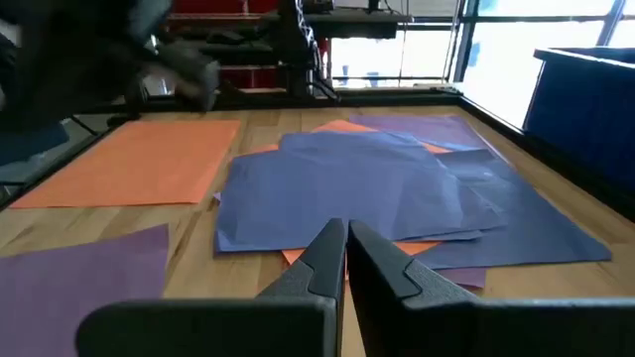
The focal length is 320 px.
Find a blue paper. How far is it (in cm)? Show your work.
Pixel: (367, 177)
Opposite edges: (222, 197), (456, 177)
Apparent size = sqrt((456 - 222)^2 + (197 - 177)^2) = 235 px
Real size ≈ 31.3 cm
Depth = focal length * real size / apparent size = 320 * 31.3 / 235 = 42.6 cm
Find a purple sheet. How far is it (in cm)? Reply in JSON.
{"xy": [61, 282], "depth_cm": 28.5}
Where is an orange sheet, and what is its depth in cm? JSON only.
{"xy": [151, 167], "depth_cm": 48.0}
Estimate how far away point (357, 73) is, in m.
3.508
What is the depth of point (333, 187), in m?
0.423
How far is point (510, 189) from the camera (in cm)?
42.0
